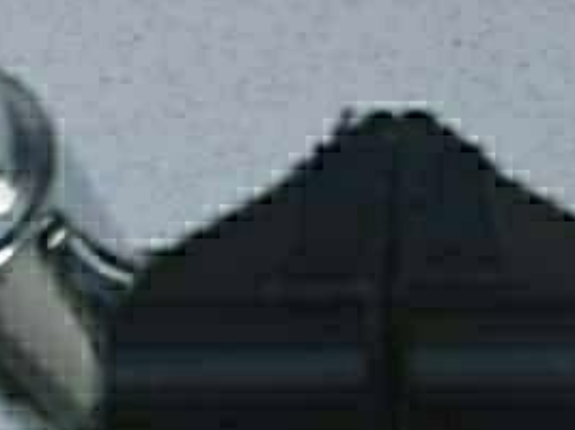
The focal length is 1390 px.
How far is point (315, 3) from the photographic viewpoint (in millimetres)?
510

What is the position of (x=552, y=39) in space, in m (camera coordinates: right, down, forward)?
(0.095, -0.063, 0.491)

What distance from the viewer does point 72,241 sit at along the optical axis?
8.66 inches

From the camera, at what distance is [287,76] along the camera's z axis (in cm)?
49.9

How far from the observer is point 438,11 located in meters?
0.502

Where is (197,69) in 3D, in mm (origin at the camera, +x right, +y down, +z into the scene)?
(-33, -53, 504)

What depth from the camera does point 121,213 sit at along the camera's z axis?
0.482 meters

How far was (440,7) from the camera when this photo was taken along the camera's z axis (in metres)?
0.503

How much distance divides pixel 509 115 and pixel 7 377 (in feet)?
0.936

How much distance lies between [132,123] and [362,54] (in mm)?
85

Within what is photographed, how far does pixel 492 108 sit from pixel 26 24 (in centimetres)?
17.4

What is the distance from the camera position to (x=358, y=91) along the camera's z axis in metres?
0.494

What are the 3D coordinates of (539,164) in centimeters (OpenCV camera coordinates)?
(8.6, -1.7, 47.3)

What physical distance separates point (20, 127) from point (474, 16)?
31.8 centimetres

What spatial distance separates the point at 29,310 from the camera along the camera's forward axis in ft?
0.711

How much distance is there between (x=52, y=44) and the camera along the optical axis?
51.5cm
